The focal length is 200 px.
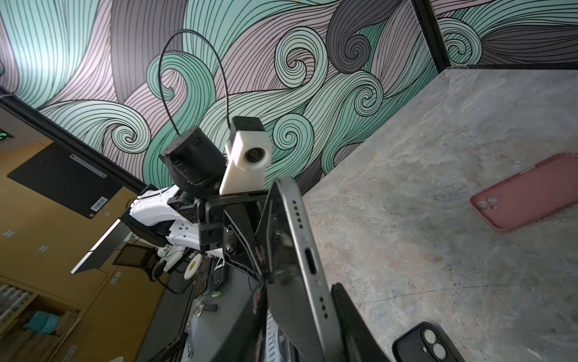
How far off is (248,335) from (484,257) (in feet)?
1.319

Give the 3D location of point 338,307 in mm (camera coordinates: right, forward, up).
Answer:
(14, 71, -42)

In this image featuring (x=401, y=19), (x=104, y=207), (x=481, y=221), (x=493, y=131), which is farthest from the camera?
(x=104, y=207)

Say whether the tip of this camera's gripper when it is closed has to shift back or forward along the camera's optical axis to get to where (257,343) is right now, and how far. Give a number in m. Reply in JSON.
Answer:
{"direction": "back", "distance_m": 0.021}

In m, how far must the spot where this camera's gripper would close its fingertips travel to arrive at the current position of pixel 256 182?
0.152

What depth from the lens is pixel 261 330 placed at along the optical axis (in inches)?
3.15

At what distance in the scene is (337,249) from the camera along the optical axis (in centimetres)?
51.4

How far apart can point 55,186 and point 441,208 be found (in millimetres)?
1087

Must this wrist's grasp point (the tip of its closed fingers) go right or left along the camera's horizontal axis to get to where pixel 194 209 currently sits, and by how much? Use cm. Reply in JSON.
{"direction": "left", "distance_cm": 15.7}

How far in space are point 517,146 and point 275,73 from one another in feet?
1.971

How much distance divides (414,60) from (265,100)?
0.524 meters

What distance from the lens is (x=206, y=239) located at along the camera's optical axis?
0.222m

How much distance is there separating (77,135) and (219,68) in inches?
18.09

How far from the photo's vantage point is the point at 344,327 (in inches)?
2.54

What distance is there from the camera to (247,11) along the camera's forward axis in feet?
1.829

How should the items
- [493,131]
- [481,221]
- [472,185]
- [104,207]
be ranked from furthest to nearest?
[104,207] > [493,131] > [472,185] > [481,221]

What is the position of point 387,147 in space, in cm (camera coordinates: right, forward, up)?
(27.7, 62.4, 8.9)

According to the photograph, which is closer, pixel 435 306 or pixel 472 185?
pixel 435 306

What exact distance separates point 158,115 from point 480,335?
844 millimetres

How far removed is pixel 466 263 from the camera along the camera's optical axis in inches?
12.81

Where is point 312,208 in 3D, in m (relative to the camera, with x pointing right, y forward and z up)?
(0.051, 0.691, -0.096)

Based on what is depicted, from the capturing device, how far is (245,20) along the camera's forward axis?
22.21 inches

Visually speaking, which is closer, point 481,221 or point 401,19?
point 481,221

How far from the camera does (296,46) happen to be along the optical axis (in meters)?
0.615

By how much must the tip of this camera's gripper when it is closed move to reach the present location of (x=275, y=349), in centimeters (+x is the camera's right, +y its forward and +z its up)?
(-4.7, 35.5, -30.3)

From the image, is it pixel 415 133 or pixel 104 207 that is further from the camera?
pixel 104 207

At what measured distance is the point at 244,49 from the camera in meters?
0.593
